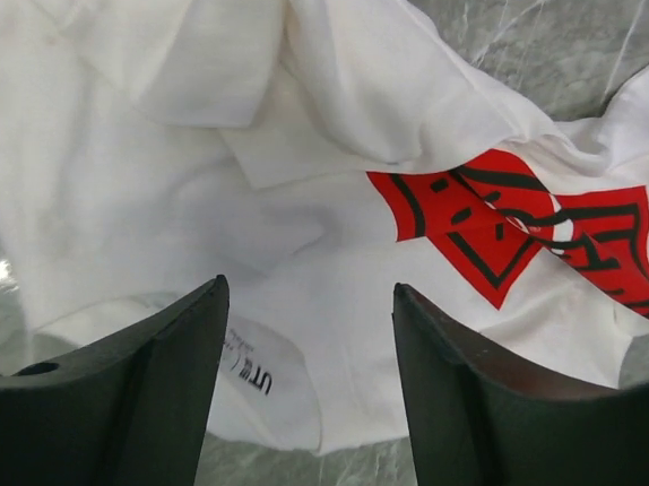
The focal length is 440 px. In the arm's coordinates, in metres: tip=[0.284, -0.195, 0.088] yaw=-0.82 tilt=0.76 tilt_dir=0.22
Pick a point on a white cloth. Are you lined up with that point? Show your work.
White cloth: at (179, 126)
Where the gripper would land if lowered straight down: (247, 240)
Offset right in the image ≈ -0.029 m
Offset up in the image ≈ 0.054 m
Image right, in the arm's axes = (cos(yaw), sin(yaw)) = (cos(-0.82), sin(-0.82)) = (0.682, -0.731)
Image up, in the arm's axes = (-sin(yaw), cos(yaw)) = (0.731, 0.682)
Move = offset right * image right + offset up * image up = -0.029 * (0.682, -0.731) + 0.054 * (0.731, 0.682) = (0.020, 0.058) m
New position = tip + move = (0.284, -0.195) + (0.020, 0.058) = (0.304, -0.137) m
Length of the move = sqrt(0.020^2 + 0.058^2) = 0.061 m
Lined up (within 0.02 m)? 0.061 >= 0.02, so no
